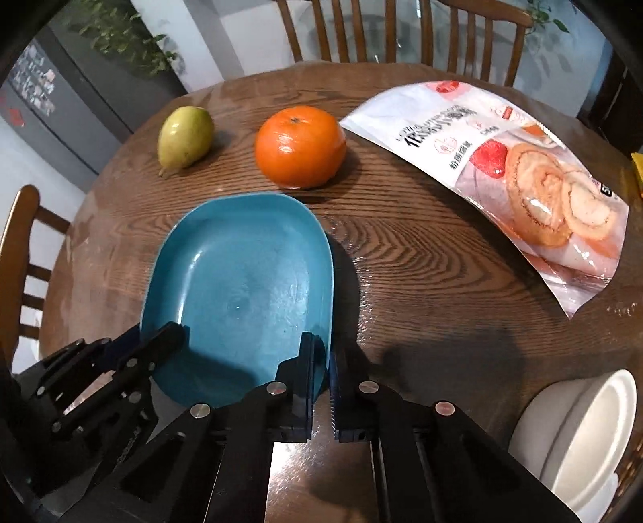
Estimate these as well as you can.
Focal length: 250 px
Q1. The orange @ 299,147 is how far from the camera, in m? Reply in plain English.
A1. Approximately 0.135 m.

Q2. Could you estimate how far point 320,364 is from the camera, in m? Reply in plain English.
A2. The camera is 0.113 m from point 320,364.

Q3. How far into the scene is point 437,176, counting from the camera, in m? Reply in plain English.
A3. That's 0.137 m.

